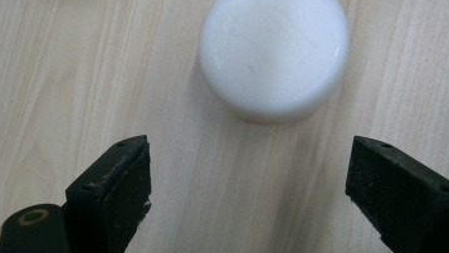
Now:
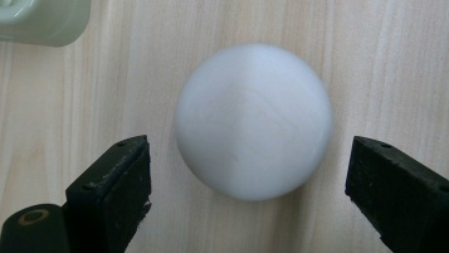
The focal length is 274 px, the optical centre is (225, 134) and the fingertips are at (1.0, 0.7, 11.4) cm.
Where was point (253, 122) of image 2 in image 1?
[274, 37]
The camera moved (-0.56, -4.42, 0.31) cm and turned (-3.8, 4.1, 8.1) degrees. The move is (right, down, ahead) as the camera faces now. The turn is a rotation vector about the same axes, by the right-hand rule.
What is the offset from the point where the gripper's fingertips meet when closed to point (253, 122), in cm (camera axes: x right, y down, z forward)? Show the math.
Match in image 1: (274, 37)
Lens distortion: small
Without the rotation = (274, 37) rotated by (3.8, -4.1, -8.1) degrees = (239, 12)
Disparity in y = 12 − 122 = -110 px
Pixels from centre = 12 − 134 = -122 px
Depth = (focal length × move down − pixels from centre × move ahead) ÷ disparity = (274 × (-4.42) − (-122) × 0.31) ÷ (-110) = (-1211.08 − (-37.82)) ÷ (-110) = -1173.26 ÷ (-110) = 10.7 cm
Right of the camera = (x − centre x) × depth ÷ focal length = (253 − 225) × 10.7 ÷ 274 = 1.1 cm
Down from the camera = (y − centre y) × depth ÷ focal length = (122 − 134) × 10.7 ÷ 274 = -0.5 cm
From the fingertips = (right, down, depth) − fingertips = (1.1, -0.5, 10.7) − (1.0, 0.7, 11.4) = (0.1, -1.2, -0.7) cm
Would closing now pinch that exact spot? maybe
